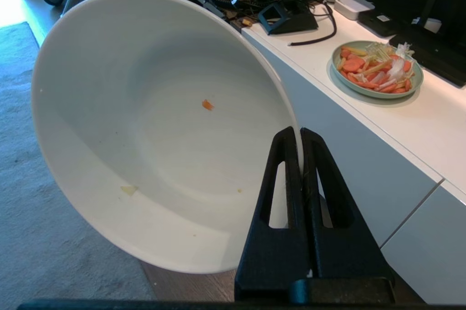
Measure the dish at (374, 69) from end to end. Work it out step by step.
Actual size ≈ 19.4 cm
Endpoints: (331, 62), (422, 77)
Size in pixels = √((422 − 331)² + (77 − 62)²) = 92 px
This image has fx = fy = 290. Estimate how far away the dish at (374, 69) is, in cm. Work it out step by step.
Depth = focal length × actual size / size in pixels = 290 × 19.4 / 92 = 61.2 cm
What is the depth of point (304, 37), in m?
0.730
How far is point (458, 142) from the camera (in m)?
0.543
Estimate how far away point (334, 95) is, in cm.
59.9
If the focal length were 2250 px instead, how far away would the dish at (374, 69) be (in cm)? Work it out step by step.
Depth = focal length × actual size / size in pixels = 2250 × 19.4 / 92 = 474.5 cm
